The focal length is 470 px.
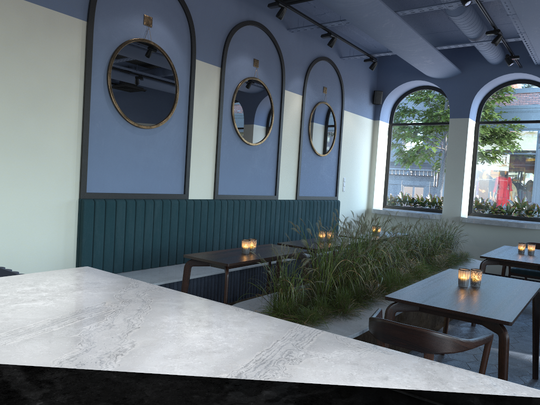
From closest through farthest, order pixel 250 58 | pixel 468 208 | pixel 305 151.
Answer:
pixel 250 58
pixel 305 151
pixel 468 208

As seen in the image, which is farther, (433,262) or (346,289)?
(433,262)

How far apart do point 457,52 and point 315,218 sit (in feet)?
12.7

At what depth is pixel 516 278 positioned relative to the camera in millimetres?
7526

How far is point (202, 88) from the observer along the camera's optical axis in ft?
17.1

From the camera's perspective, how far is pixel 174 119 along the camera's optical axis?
4922 millimetres

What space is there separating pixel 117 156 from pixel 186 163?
2.83ft

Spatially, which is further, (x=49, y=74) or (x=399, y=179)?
(x=399, y=179)

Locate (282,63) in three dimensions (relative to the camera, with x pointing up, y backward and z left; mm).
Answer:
(1889, -6356, -168)

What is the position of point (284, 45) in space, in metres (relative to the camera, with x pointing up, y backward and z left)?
(2.15, -6.41, -0.20)

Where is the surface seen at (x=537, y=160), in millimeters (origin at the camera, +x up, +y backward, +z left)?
(708, -7794, -4460)

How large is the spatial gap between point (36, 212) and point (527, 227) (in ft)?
22.2

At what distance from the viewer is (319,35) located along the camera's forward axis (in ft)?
23.4

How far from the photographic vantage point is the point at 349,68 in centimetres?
798

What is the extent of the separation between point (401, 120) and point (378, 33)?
342cm

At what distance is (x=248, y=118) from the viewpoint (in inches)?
231

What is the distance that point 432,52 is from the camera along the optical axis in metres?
6.87

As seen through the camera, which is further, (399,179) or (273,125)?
(399,179)

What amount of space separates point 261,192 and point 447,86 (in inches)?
165

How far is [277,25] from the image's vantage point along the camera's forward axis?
6.25 meters

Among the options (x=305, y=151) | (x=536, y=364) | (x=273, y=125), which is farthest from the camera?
(x=305, y=151)

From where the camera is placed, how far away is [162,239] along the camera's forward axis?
4.81 meters

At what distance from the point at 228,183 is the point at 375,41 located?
4.15 meters
